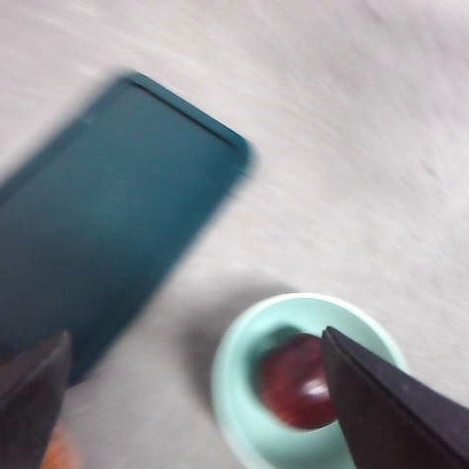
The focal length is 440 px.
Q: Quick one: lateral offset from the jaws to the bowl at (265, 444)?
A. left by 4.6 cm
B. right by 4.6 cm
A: B.
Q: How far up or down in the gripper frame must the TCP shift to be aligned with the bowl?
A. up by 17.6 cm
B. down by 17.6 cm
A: B.
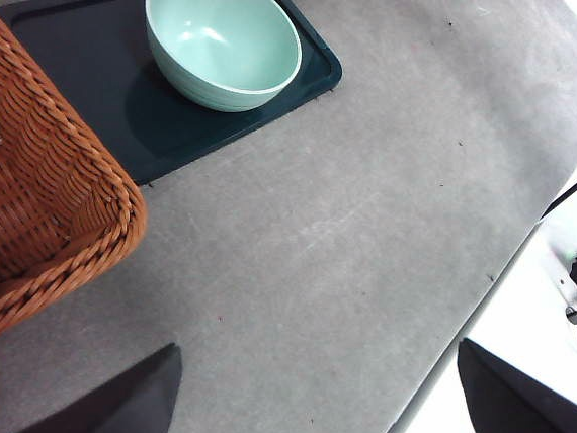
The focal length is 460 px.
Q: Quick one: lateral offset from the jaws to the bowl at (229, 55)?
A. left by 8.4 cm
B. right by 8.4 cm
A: A.
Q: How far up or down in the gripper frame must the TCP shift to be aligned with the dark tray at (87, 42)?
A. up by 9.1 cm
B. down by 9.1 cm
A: A.
